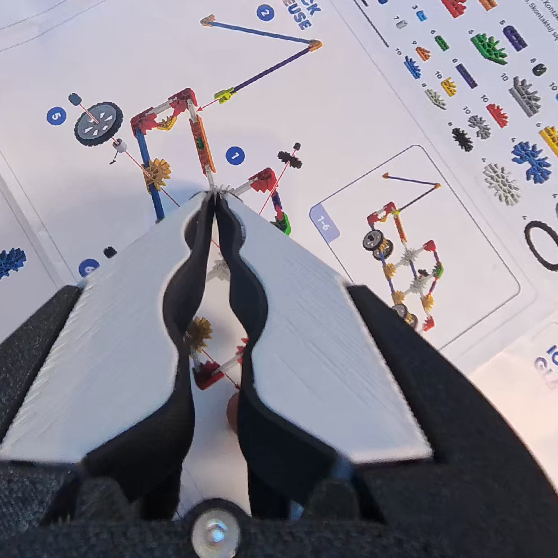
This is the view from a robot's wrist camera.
The distance from the camera to the spot at (337,136) is seventeen centimetres.
The distance from the camera to the spot at (391,77) is eighteen centimetres.
The distance from the camera to the spot at (58,239) is fourteen centimetres.
The distance from the camera to the spot at (274,76) is seventeen centimetres.
The distance from the camera to the spot at (91,302) is nine centimetres.
The distance from the camera to the spot at (226,113) is sixteen centimetres.
The distance from the camera to the spot at (169,311) is nine centimetres.
The spot at (391,77) and the spot at (91,302) are fifteen centimetres apart.
